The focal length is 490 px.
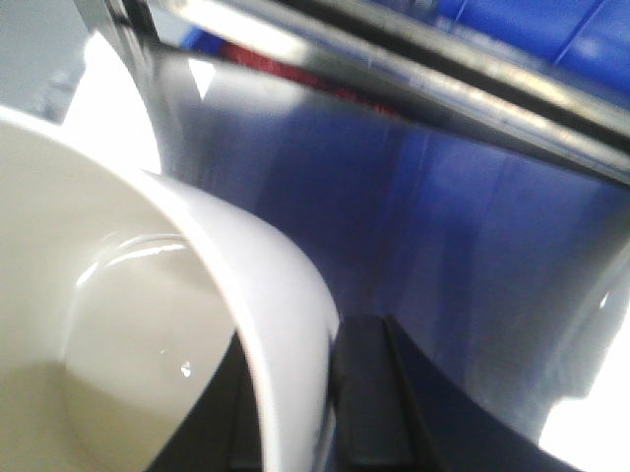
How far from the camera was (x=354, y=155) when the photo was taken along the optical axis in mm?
460

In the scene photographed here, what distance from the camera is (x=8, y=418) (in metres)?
0.155

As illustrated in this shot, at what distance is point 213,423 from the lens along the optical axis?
0.074 meters

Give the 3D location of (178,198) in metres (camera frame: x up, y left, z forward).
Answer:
(0.004, 0.028, 0.098)

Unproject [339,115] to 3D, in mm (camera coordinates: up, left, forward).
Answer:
(104, -23, 485)

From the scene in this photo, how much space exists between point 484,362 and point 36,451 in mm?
301

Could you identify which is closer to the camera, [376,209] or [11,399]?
[11,399]

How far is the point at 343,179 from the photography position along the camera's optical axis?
44.7 centimetres

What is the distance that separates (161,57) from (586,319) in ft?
1.555

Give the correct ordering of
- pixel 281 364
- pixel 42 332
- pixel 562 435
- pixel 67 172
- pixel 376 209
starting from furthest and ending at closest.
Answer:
pixel 376 209 > pixel 562 435 > pixel 42 332 > pixel 67 172 > pixel 281 364

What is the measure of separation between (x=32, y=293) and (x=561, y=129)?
446 mm

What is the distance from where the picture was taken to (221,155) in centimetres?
45.8

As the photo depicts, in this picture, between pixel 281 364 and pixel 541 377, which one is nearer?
pixel 281 364

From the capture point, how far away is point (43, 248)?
0.157 metres

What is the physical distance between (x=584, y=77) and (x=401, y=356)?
433 millimetres

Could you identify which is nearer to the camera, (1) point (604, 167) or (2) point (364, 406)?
(2) point (364, 406)

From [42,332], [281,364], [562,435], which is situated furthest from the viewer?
[562,435]

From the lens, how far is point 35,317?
162mm

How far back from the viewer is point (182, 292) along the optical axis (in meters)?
0.171

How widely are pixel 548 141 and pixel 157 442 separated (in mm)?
427

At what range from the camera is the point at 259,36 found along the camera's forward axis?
484 millimetres

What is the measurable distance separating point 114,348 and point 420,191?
1.068 feet

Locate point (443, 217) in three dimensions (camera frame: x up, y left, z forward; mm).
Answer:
(1, -113, 428)
